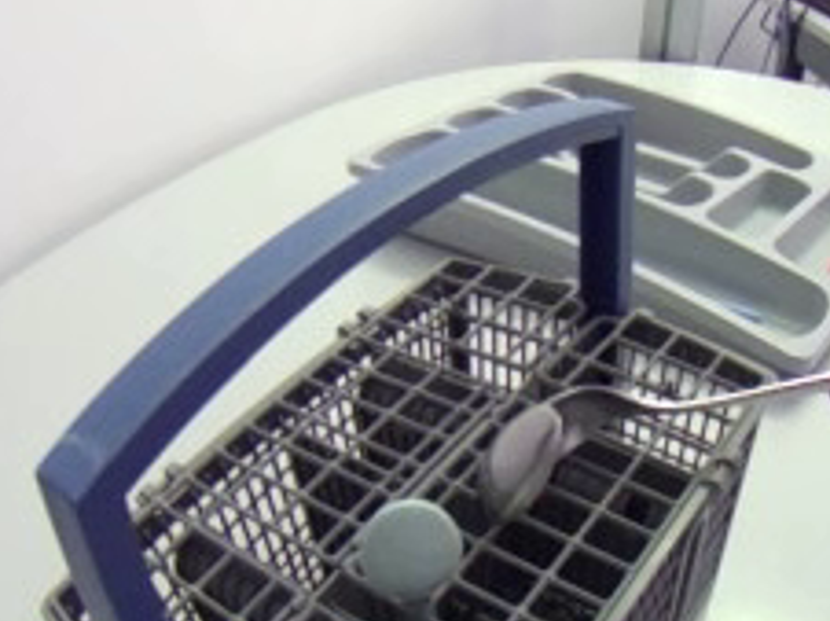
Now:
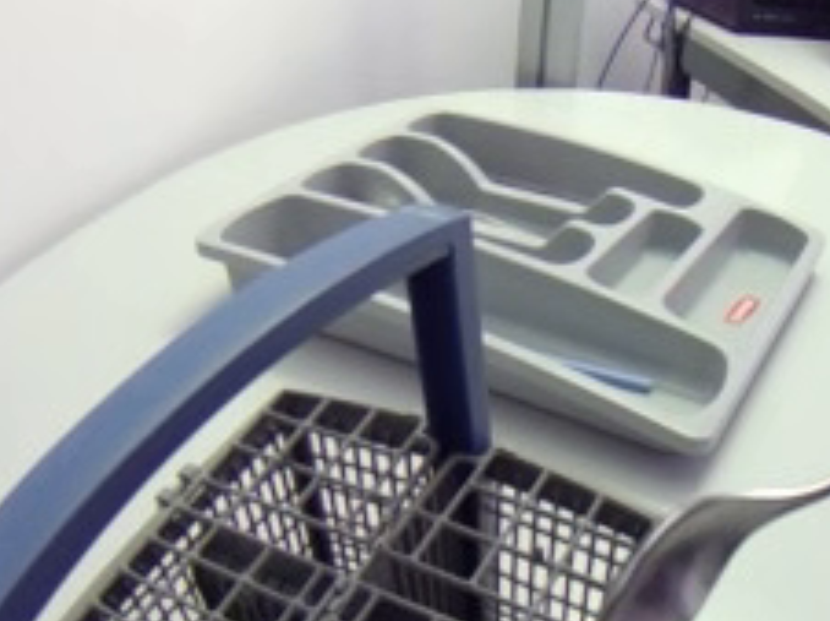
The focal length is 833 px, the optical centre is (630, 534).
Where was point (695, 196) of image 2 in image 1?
[806, 161]
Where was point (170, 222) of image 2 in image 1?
[321, 146]
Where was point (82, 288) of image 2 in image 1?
[229, 202]
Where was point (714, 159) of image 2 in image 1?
[823, 133]
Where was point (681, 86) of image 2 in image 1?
[794, 72]
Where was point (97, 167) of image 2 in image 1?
[243, 99]
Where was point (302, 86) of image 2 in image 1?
[437, 44]
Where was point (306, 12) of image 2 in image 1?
out of view
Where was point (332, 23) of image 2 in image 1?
out of view
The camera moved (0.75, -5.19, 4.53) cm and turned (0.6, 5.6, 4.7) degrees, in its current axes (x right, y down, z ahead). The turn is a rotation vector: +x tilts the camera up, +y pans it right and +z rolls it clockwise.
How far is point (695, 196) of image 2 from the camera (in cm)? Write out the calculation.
In image 1: (806, 161)
Lens distortion: too large to triangulate
Depth by eye ~ 60.2 cm
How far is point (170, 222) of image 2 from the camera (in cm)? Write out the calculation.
In image 1: (321, 146)
Lens distortion: too large to triangulate
Depth by eye ~ 59.3 cm
